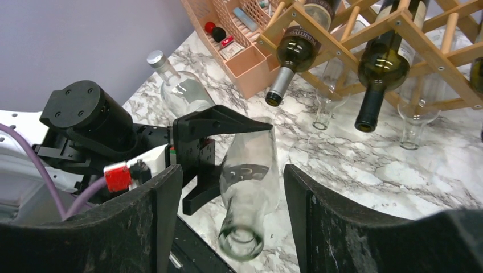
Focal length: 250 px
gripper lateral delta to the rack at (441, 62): right: 296 millimetres
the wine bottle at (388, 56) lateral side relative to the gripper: right
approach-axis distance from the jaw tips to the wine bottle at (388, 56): 252 millimetres
